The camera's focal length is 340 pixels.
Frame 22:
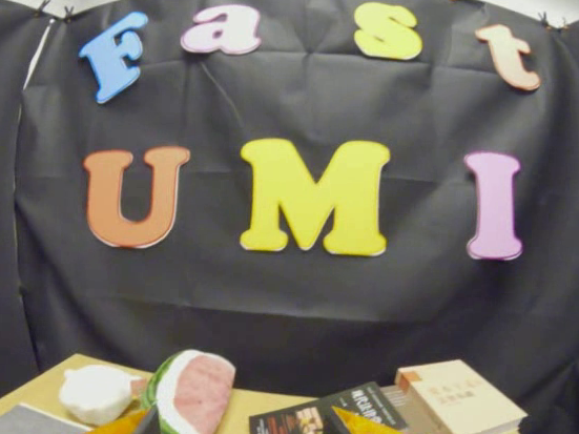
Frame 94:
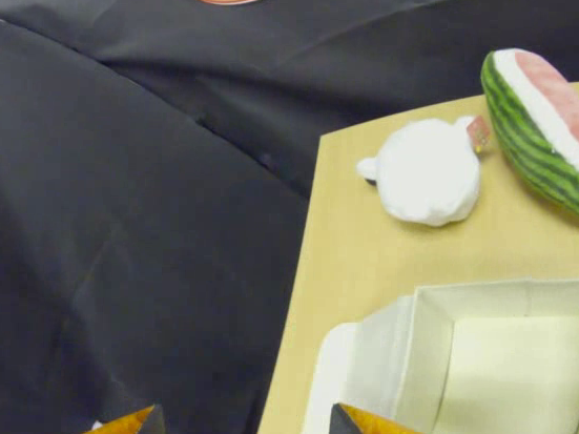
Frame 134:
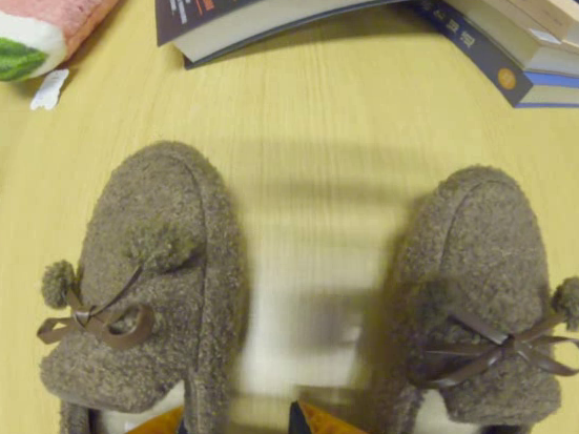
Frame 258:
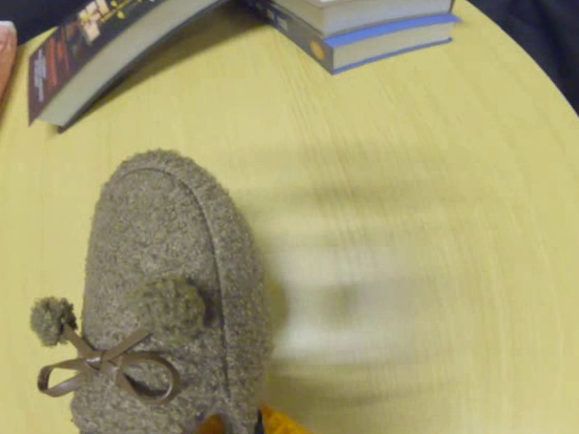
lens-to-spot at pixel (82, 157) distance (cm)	26.9
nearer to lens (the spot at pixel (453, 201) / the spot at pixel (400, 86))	spot at pixel (453, 201)
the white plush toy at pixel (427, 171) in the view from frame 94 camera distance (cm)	39.7
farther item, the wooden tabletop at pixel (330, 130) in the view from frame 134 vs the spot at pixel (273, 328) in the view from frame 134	wooden tabletop at pixel (330, 130) in the view from frame 134
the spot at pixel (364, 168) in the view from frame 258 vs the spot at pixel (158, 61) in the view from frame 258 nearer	spot at pixel (364, 168) in the view from frame 258
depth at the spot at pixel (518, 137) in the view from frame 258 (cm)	24.7
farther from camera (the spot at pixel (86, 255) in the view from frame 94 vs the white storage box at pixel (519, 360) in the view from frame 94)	spot at pixel (86, 255) in the view from frame 94
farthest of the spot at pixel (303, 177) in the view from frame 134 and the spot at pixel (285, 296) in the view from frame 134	spot at pixel (303, 177) in the view from frame 134
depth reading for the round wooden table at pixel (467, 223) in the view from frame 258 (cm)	22.0
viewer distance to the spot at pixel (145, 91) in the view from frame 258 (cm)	28.9
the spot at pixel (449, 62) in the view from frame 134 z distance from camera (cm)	25.1
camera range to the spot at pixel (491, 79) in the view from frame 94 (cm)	35.8
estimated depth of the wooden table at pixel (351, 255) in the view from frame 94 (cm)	53.8
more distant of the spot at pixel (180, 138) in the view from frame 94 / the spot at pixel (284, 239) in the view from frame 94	spot at pixel (284, 239) in the view from frame 94
